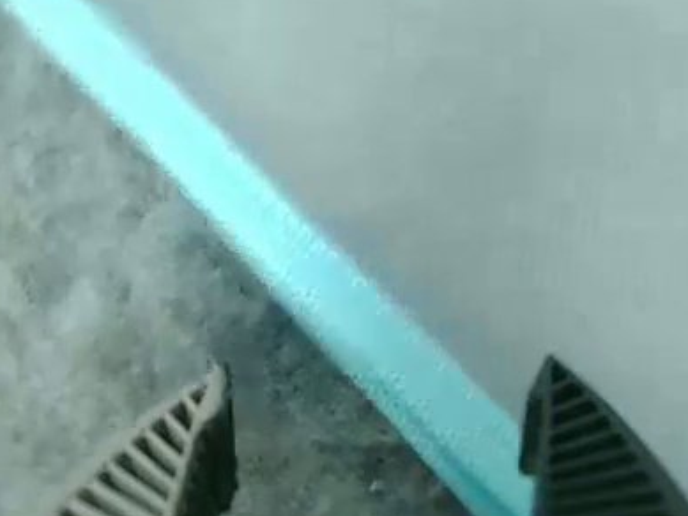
The distance between the lens and point (41, 46) is 7in.
The camera sees point (549, 329) at a depth of 6in.
From the viewpoint of this photo, point (389, 506) is 6in away.
The depth at point (554, 209) is 7in.
